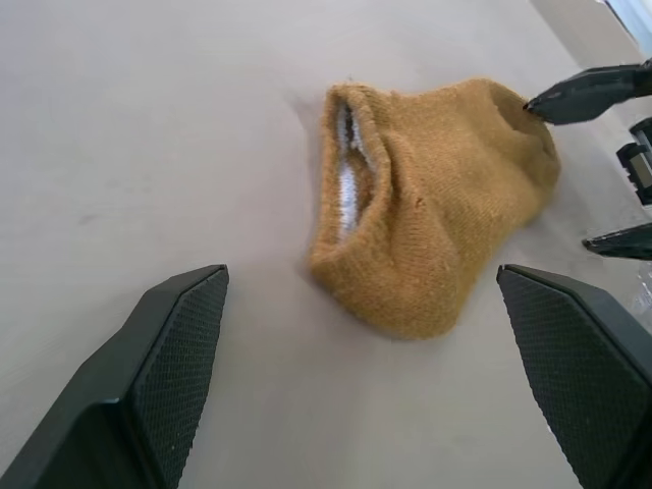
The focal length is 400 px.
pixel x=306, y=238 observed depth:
119 mm.
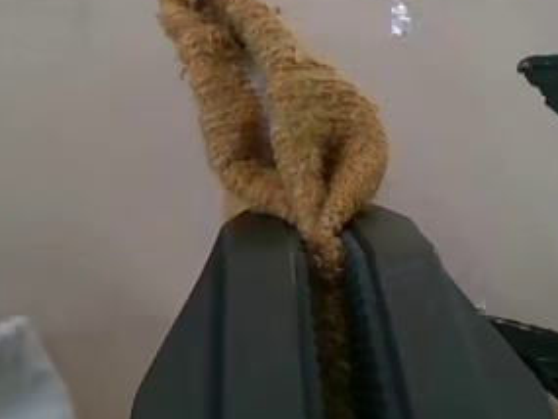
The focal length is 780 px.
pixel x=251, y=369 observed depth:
66 mm.
